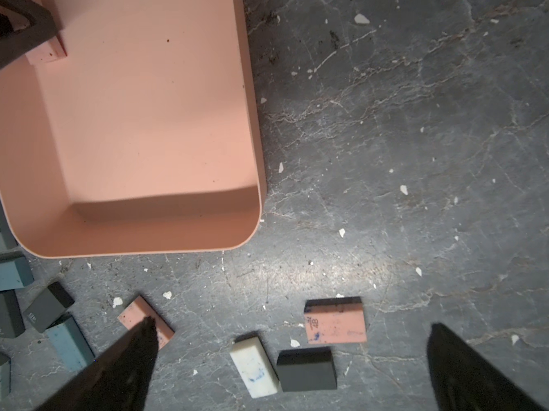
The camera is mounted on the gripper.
[INFO] up/down move to align with the white eraser @ column 248, row 354 (tool frame): 130 mm down.
[INFO] axial distance tip to the pink eraser @ column 332, row 322: 77 mm.
[INFO] sideways offset of the pink eraser @ column 332, row 322 from fingertips: 26 mm right.
